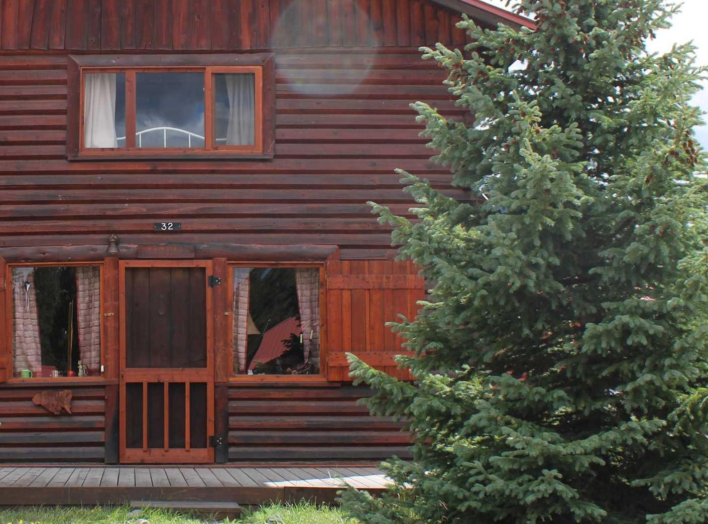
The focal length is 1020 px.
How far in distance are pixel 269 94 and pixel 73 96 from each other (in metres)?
2.17

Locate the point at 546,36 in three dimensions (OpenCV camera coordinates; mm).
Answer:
(1285, -1531, 7160)

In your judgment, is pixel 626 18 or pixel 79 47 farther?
pixel 79 47

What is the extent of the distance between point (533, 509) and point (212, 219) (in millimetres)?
5810

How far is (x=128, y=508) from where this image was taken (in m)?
9.06

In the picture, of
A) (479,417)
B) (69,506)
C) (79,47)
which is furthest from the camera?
(79,47)

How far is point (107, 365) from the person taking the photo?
36.0 ft

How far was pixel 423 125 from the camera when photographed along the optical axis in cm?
1200

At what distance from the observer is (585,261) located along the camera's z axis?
22.9ft

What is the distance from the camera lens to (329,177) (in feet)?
37.5

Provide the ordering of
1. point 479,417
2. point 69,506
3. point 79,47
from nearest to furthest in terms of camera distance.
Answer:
point 479,417 < point 69,506 < point 79,47

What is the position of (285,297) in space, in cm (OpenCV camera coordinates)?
(-77, 39, 1135)

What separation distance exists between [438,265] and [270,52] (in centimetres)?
539

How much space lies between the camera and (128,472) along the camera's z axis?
33.7 feet

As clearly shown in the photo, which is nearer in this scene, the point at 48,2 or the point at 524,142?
the point at 524,142

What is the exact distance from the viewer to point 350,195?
37.5 ft

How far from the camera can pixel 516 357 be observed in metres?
7.06

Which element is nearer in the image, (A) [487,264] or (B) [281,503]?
(A) [487,264]

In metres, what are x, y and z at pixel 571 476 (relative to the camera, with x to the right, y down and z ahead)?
(1.36, 1.36, 6.65)

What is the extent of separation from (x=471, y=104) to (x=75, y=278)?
5629 millimetres

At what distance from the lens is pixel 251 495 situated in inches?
372

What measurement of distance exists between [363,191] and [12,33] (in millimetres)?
4291

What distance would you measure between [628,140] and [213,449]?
19.8 ft
